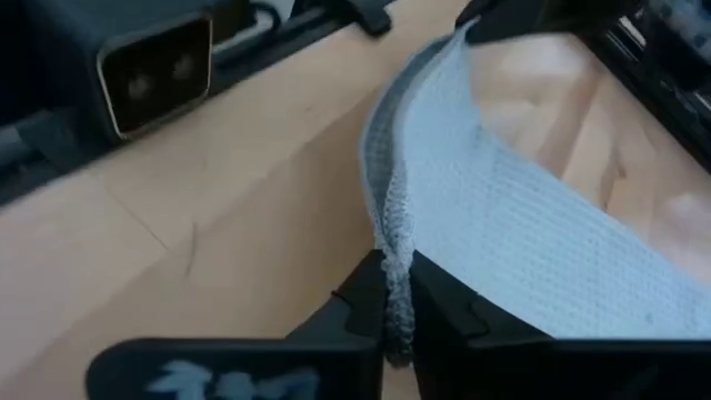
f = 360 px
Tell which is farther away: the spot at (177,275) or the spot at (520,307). The spot at (520,307).
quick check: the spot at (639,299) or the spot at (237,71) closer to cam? The spot at (237,71).
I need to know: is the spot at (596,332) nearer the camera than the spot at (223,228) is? No.
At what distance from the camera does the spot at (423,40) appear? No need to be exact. About 0.26 m.
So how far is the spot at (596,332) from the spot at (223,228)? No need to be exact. About 0.22 m.
